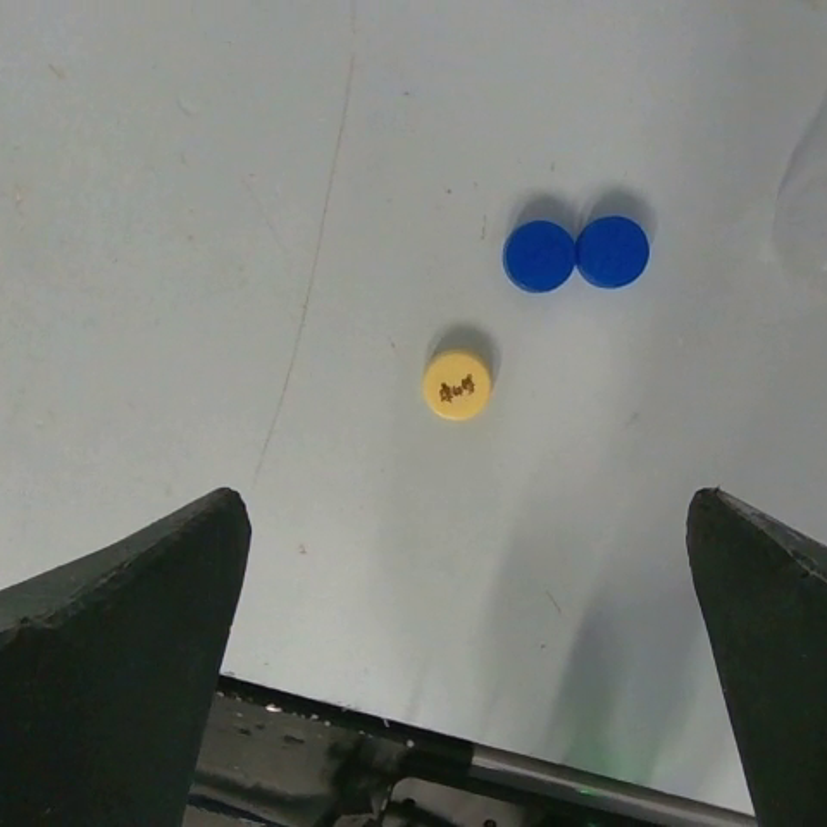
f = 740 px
Quick one: fingertip distance to the yellow cap at (459, 378)? -> 0.169 m
Which way is the small blue cap at (610, 240) from the gripper, left or right? -> right
if the hand moves 0.3 m straight ahead, does it still fall short of the small blue cap at (610, 240)
Answer yes or no. -> no
